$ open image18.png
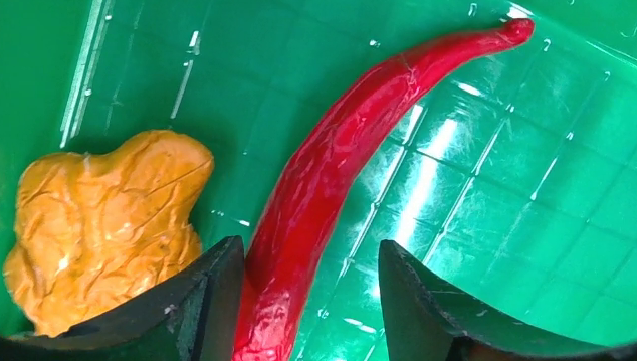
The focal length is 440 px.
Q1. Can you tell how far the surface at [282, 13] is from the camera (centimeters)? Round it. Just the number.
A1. 14

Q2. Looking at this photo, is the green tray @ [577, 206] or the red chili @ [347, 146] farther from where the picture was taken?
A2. green tray

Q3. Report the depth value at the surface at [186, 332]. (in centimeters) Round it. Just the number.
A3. 8

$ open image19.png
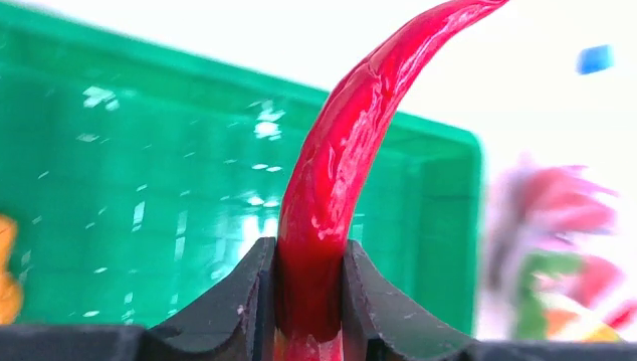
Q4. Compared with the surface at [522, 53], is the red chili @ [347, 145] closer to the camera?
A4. yes

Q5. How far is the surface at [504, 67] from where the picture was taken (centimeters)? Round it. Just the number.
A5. 45

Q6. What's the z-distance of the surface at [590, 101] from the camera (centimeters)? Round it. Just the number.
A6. 53

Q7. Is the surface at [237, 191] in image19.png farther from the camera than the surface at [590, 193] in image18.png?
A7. yes

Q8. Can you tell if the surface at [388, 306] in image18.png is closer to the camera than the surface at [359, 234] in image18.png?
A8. yes

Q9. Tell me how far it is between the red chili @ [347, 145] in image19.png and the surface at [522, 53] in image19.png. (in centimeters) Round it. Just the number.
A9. 43

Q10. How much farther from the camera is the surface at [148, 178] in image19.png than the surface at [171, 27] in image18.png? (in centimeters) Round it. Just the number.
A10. 13

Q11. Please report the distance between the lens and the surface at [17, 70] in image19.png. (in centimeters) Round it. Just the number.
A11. 23

